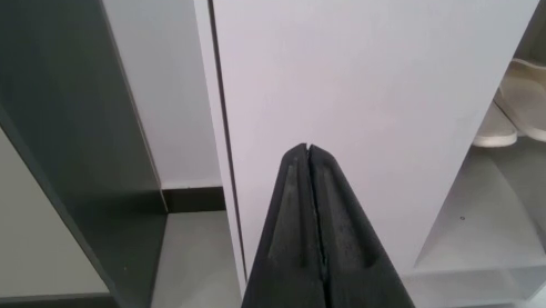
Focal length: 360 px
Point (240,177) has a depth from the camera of 36 cm.
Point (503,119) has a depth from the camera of 44 cm.
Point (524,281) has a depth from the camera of 60 cm.
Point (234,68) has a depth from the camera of 28 cm.
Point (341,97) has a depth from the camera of 31 cm.
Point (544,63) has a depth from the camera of 57 cm.
